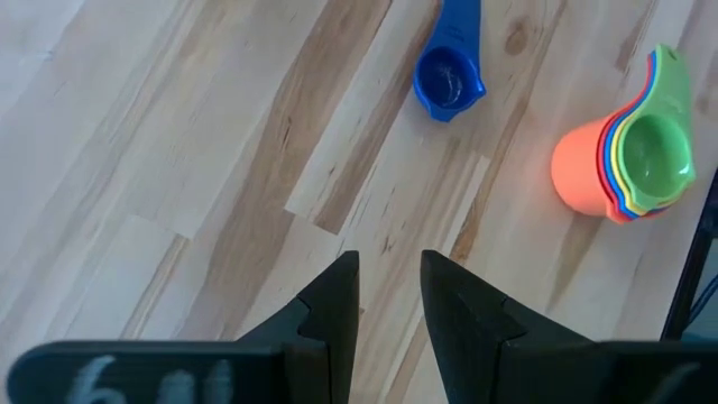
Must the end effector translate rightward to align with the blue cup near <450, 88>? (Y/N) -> Y
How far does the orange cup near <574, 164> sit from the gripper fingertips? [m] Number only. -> 0.241
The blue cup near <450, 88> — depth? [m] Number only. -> 0.290
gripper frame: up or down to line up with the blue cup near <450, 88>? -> up
